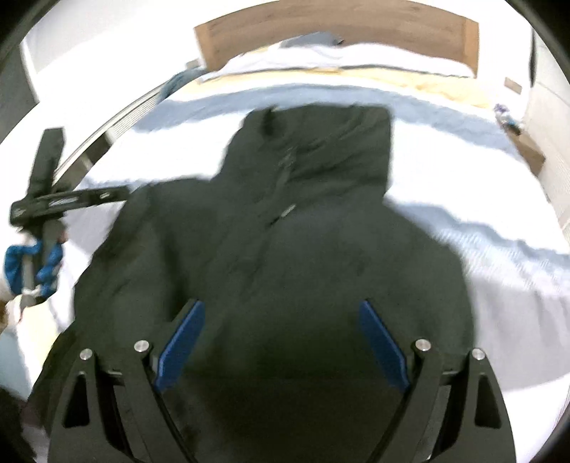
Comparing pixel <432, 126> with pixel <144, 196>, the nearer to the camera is pixel <144, 196>.
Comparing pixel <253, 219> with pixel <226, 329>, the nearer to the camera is pixel <226, 329>.
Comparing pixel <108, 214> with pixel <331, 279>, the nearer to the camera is pixel <331, 279>.
